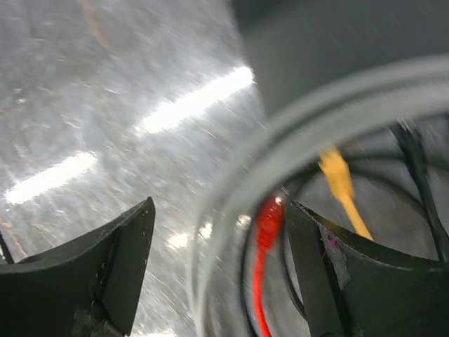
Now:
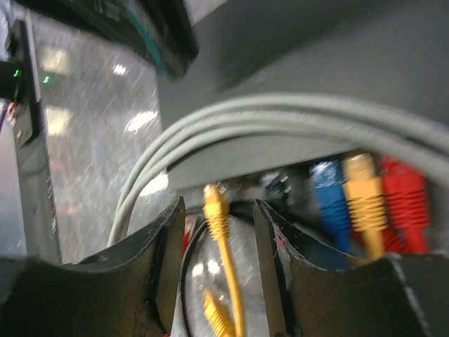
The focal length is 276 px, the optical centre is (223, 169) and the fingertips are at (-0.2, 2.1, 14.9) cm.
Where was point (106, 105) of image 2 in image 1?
[96, 69]
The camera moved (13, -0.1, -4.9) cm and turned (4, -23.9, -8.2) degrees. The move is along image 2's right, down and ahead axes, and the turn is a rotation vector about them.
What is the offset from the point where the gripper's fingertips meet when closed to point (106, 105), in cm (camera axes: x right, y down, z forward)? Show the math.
Match in image 1: (96, 69)
Lens distortion: small
Corrected for the turn = (96, 69) rotated by (-4, 23.9, 8.2) degrees = (232, 90)
Parallax in x = 232 - 106 = 126 px
Pixels from centre = 232 - 223 = 9 px
Depth = (focal length · move right - pixels from centre · move ahead) / parallax = (276 · 13 - 9 · (-4.9)) / 126 = (3588 - (-44.1)) / 126 = 3632.1 / 126 = 28.8 cm
Right of the camera = (x - centre x) · depth / focal length = (106 - 223) · 28.8 / 276 = -12.2 cm
Down from the camera = (y - centre y) · depth / focal length = (105 - 169) · 28.8 / 276 = -6.7 cm
From the fingertips = (right, down, depth) - fingertips = (-12.2, -6.7, 28.8) - (-0.2, 2.1, 14.9) = (-12.0, -8.8, 13.9) cm
If I closed now, would that point be between the fingertips? no
